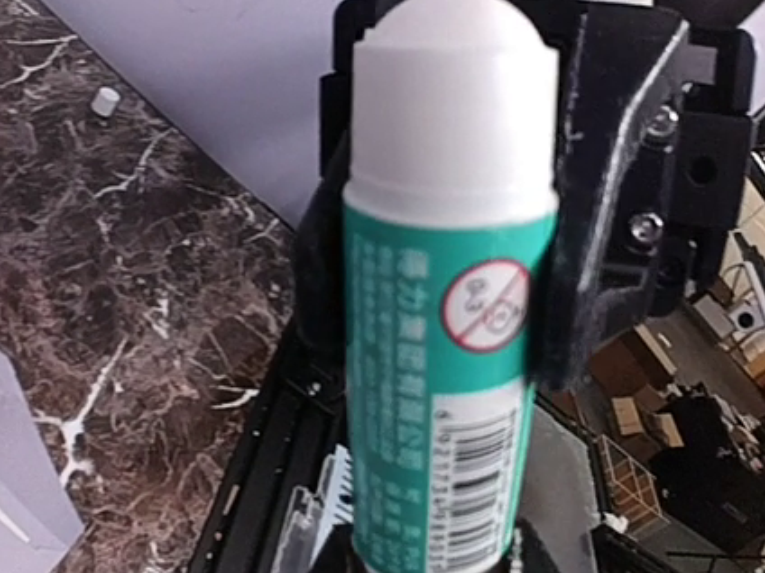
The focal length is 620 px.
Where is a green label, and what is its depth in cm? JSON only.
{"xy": [435, 298], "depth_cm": 5.9}
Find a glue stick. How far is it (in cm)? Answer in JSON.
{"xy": [451, 199], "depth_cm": 5.6}
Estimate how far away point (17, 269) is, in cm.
39.6
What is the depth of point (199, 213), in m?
0.62
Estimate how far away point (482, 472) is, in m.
0.07
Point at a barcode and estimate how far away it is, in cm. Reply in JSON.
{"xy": [475, 451], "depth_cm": 6.7}
